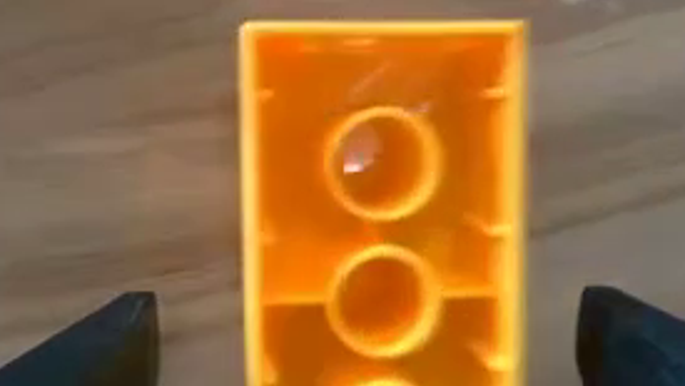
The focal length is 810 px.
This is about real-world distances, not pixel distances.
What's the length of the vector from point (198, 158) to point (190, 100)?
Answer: 0.008m
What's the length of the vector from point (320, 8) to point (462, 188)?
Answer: 0.035m
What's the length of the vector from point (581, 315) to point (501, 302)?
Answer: 0.015m
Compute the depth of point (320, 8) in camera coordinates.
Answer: 0.116m
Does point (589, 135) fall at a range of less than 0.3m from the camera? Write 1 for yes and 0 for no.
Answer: 1
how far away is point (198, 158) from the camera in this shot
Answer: 0.116m
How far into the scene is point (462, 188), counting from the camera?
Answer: 0.101m
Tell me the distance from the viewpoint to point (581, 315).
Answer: 0.107m
